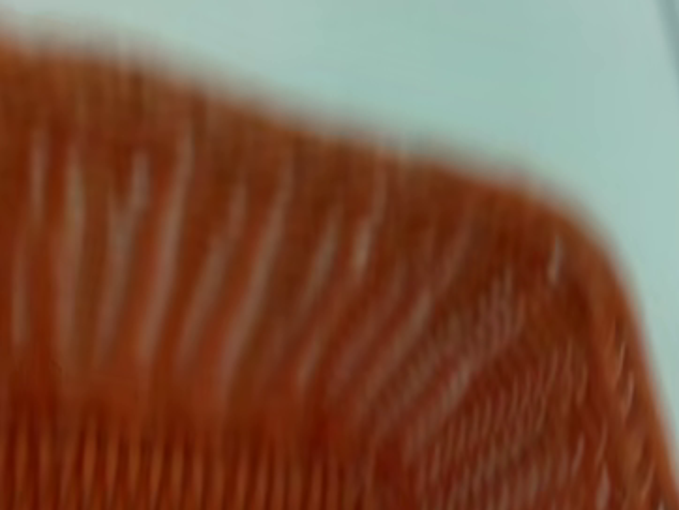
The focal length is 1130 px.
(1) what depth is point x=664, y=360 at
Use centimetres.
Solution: Point x=664, y=360 sits about 38.9 centimetres away.
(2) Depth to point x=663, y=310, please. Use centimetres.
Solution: 40.4 centimetres from the camera.
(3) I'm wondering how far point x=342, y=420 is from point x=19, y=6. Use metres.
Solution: roughly 0.175 metres
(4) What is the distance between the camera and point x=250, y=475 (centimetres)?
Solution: Looks like 33.6 centimetres.
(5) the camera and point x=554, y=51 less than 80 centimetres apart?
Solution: yes
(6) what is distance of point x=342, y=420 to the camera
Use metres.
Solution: Depth: 0.345 metres.
